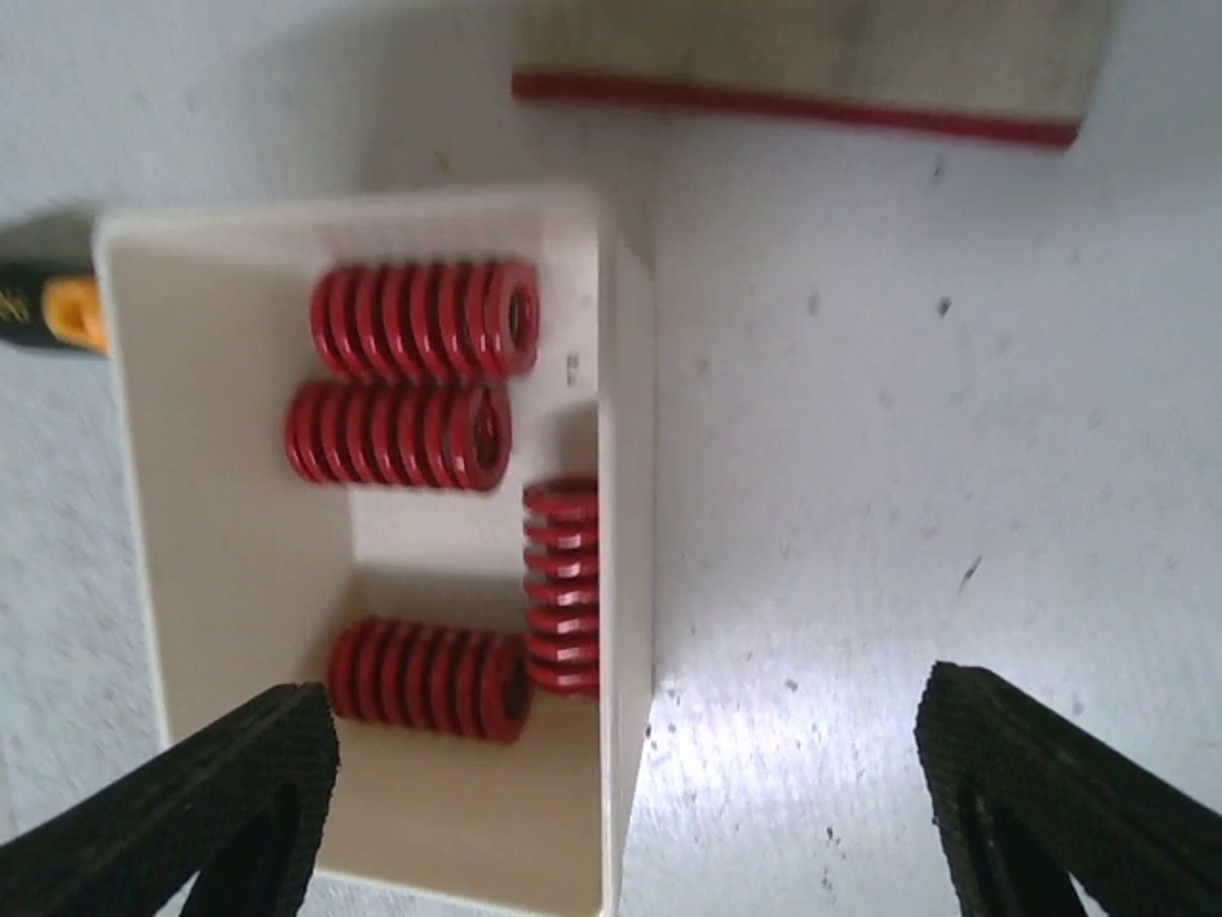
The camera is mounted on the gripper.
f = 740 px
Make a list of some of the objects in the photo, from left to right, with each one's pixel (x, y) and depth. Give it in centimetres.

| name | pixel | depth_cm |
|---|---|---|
| black and orange tool | [42, 304] | 20.7 |
| white plastic bin | [251, 570] | 18.6 |
| red coil spring | [335, 432] | 19.0 |
| red coil spring | [430, 319] | 17.8 |
| red coil spring | [457, 681] | 19.9 |
| red coil spring | [562, 642] | 18.6 |

